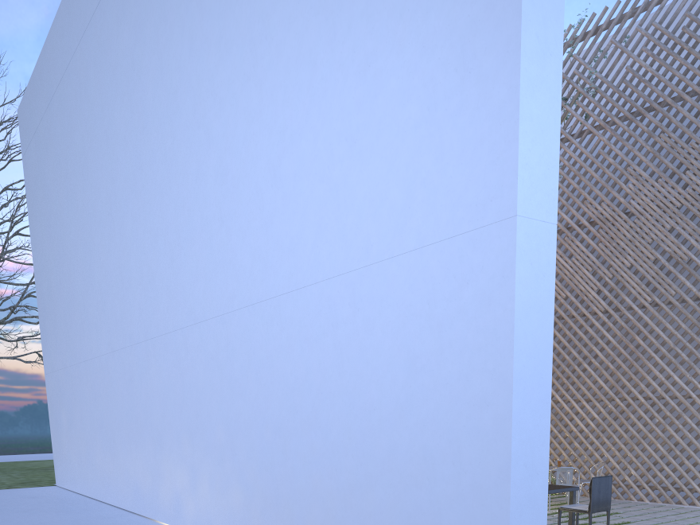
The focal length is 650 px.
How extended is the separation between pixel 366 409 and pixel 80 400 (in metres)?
5.05

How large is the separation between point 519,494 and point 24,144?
8149 millimetres

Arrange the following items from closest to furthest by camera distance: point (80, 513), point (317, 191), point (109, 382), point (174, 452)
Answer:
point (317, 191), point (174, 452), point (80, 513), point (109, 382)

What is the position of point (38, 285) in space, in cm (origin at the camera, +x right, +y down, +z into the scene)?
(-371, 26, 840)

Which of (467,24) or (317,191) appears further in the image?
(317,191)

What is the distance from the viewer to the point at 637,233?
20.2 ft

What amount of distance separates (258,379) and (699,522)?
327 cm

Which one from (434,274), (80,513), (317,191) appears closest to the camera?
(434,274)

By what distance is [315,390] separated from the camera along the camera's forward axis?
122 inches

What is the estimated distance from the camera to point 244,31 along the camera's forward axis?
3.93 metres

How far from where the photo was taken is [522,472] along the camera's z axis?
6.88ft

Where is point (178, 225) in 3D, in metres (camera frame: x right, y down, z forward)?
(-1.09, -0.21, 4.61)

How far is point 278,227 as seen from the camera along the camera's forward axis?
11.5 feet

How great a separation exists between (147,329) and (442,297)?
324 cm

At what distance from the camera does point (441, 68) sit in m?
2.63

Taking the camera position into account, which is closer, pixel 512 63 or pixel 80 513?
pixel 512 63

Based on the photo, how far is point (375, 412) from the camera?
107 inches

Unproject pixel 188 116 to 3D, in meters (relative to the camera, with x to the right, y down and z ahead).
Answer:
(-0.94, -0.78, 4.51)

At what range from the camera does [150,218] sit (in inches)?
199

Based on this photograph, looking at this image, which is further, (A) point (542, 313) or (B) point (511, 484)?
(A) point (542, 313)

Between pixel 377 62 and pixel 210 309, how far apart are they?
1.80 m

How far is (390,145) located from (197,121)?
1.91 m

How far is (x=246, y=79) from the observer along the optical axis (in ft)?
12.8
